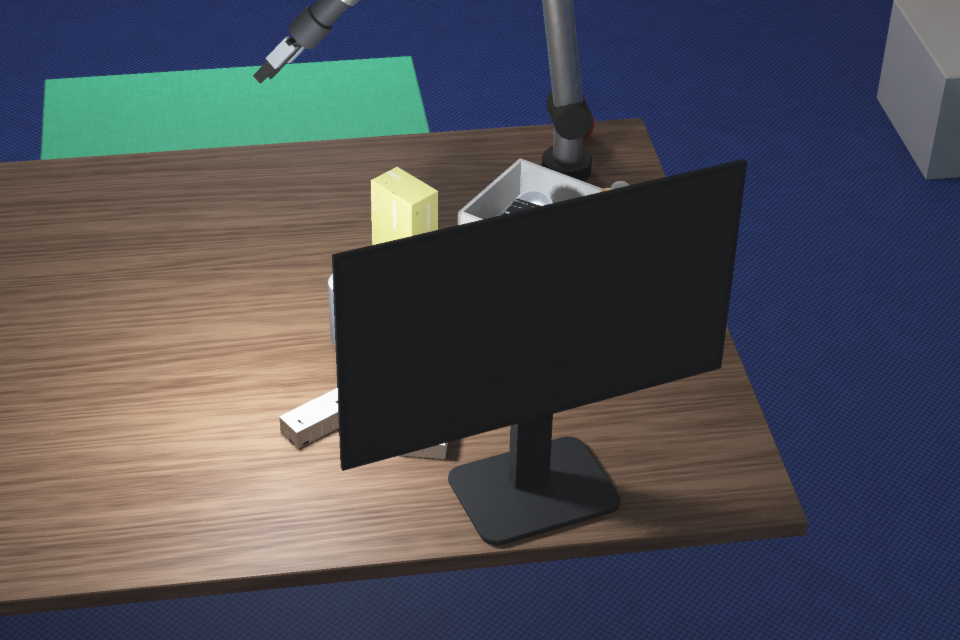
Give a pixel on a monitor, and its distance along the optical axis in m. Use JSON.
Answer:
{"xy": [533, 335], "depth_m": 2.539}

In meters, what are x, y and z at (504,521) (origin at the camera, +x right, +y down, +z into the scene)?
(0.035, 0.290, 2.671)

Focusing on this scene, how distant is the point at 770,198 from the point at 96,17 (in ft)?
6.755

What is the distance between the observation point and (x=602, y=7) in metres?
5.517

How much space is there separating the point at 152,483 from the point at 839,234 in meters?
2.390

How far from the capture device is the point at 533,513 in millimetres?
2685

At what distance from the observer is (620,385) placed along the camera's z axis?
2667mm

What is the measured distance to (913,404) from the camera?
162.71 inches

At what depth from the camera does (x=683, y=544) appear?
2685 mm

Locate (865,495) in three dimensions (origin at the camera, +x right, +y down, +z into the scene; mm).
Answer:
(809, 368, 3902)

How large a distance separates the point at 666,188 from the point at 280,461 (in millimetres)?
734

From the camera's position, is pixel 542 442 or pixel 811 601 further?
pixel 811 601

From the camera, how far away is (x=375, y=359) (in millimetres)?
2449

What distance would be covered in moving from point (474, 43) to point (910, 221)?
1.393 m

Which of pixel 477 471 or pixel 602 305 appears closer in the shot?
pixel 602 305

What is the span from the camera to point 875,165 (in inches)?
192.11

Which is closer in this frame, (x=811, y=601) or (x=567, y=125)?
(x=567, y=125)

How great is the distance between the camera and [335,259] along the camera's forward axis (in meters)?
2.323
